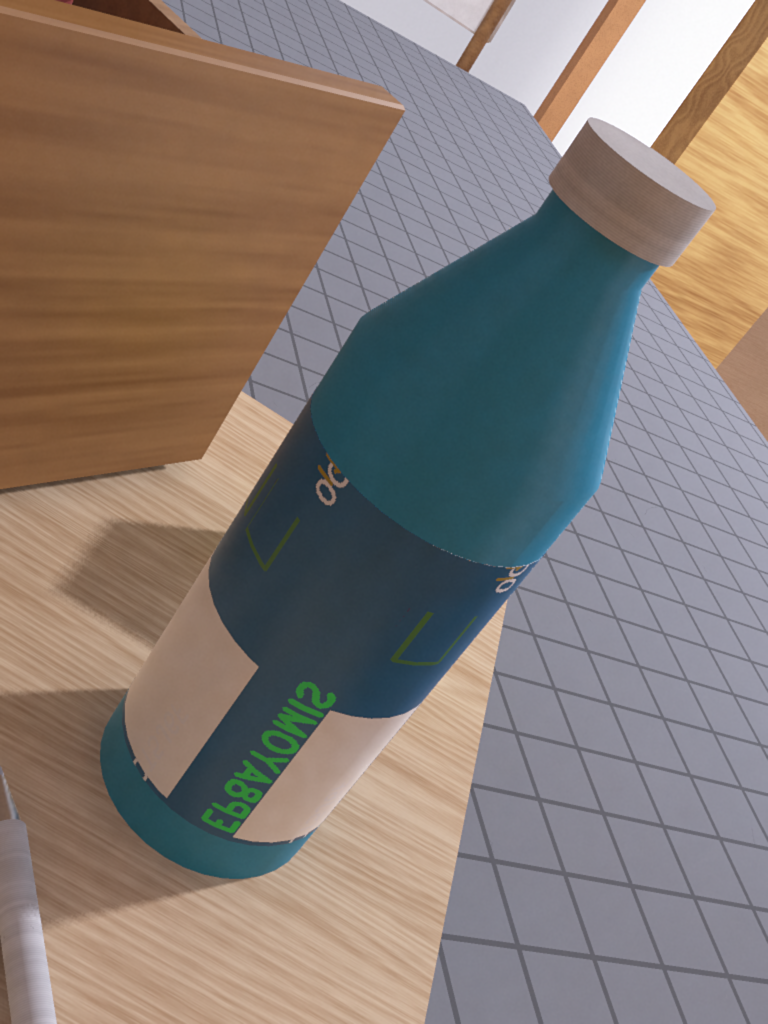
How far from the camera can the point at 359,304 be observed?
621 millimetres

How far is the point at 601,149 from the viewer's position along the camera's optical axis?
0.212 m

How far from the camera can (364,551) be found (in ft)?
0.782

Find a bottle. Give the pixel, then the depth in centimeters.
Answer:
[396, 518], 23.3 centimeters

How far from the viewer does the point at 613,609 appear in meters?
0.516

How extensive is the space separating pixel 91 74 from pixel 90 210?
0.039 m

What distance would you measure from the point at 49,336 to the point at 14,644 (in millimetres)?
84

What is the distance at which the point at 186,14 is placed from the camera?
85.4cm

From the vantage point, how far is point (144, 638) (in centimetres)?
34.5

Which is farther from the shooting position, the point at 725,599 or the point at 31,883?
the point at 725,599

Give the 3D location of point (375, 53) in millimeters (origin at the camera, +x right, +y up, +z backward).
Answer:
(-8, 430, -1087)

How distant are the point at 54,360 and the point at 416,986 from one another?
19.5 centimetres

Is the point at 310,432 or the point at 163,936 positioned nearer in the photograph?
the point at 310,432

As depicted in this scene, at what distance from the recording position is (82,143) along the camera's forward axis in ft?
0.893

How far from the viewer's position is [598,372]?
8.98 inches

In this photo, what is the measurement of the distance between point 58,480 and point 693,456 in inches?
18.21

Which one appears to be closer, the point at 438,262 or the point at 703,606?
the point at 703,606

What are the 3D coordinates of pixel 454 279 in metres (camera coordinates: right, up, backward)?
(0.014, 0.046, -0.232)
